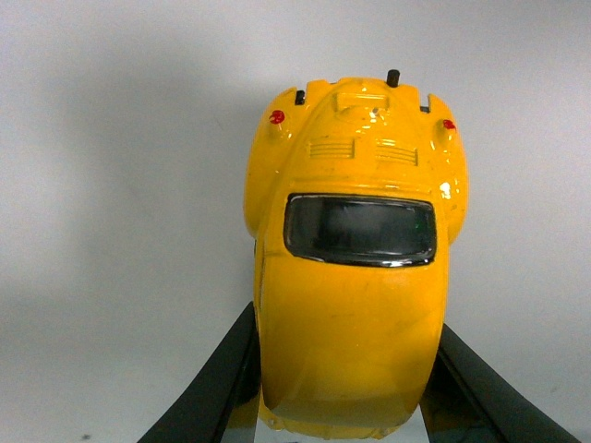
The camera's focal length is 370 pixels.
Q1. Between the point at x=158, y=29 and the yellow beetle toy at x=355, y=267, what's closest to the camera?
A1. the yellow beetle toy at x=355, y=267

